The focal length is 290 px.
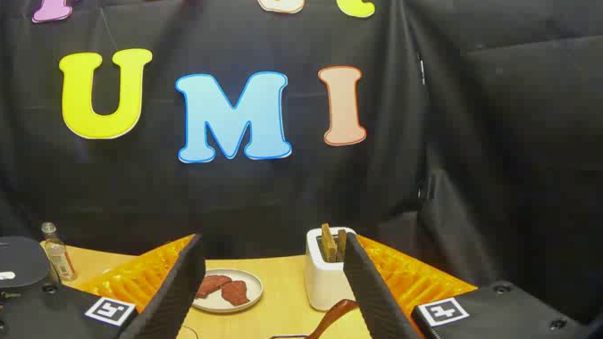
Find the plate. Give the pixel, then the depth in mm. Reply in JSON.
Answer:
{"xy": [252, 286], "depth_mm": 725}

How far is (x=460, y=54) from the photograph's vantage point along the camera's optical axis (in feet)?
2.816

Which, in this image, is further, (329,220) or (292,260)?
(329,220)

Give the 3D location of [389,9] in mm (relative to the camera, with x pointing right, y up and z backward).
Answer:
(438, 816, -1097)

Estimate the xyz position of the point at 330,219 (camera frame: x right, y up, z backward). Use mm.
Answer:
(121, -236, -1157)

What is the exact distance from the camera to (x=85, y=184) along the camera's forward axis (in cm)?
79.2

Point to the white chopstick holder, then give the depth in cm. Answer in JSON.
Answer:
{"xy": [326, 278], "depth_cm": 56.7}

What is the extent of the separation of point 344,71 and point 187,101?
61.2 centimetres

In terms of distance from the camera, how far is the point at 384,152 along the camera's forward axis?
115.1cm

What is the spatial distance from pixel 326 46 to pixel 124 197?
38.92 inches

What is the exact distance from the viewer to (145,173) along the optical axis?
868 millimetres

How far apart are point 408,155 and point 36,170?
4.776ft

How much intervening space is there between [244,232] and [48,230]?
2.217 ft

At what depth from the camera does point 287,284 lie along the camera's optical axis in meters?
0.752

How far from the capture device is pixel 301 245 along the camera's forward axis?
1128 mm

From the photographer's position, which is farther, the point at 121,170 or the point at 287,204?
the point at 287,204

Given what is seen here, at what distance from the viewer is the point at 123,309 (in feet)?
0.224

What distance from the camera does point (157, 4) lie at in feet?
2.499

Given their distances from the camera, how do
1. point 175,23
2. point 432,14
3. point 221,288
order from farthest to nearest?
1. point 432,14
2. point 175,23
3. point 221,288
